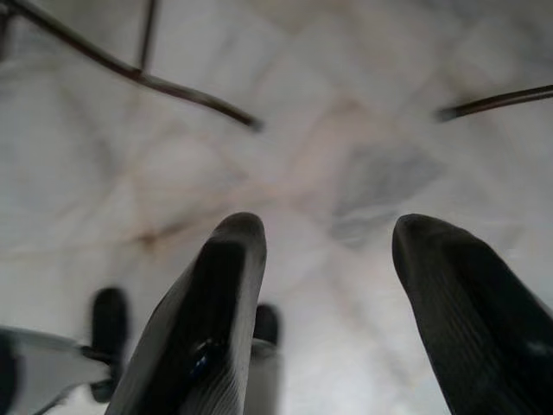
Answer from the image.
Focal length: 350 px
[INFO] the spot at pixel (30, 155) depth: 803 millimetres
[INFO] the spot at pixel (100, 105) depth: 812 millimetres
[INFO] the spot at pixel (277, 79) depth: 803 millimetres
